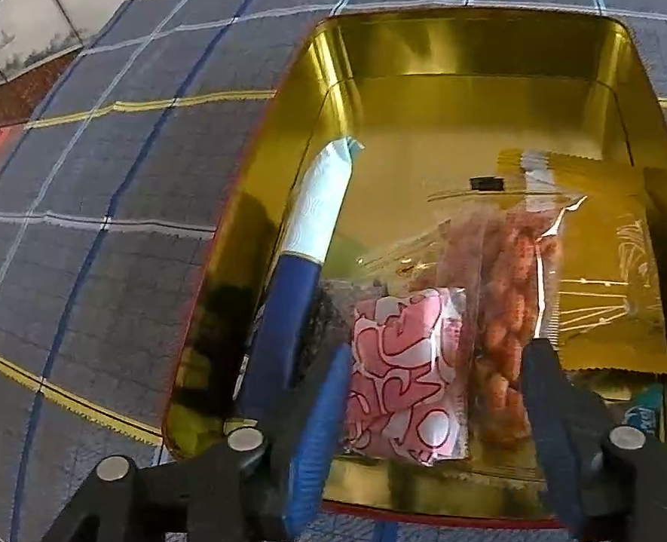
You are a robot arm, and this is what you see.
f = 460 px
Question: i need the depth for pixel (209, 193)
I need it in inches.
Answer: 10.3 inches.

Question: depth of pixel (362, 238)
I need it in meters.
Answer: 0.218 meters.

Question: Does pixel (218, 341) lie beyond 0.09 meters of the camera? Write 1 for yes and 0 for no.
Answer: 1

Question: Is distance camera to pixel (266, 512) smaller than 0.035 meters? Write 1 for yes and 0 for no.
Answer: 0

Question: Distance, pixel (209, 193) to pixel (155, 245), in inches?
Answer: 1.7 inches.

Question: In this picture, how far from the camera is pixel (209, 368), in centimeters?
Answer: 17.0 centimeters.

